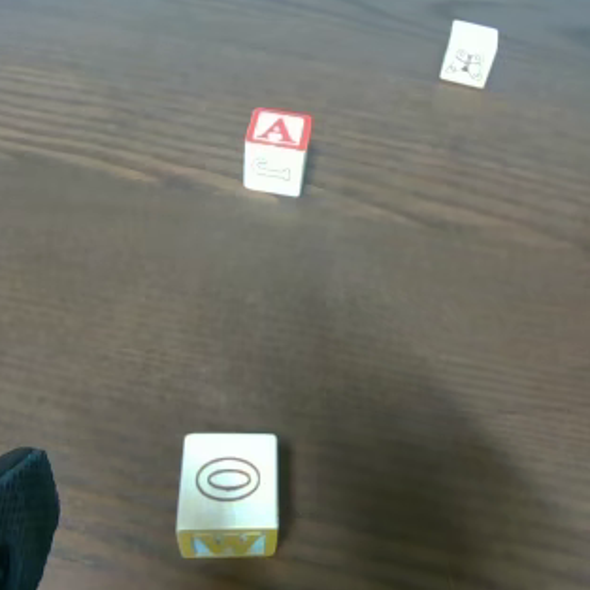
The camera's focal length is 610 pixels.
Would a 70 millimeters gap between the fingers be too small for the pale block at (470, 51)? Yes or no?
no
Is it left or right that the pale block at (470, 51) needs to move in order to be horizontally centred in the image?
left
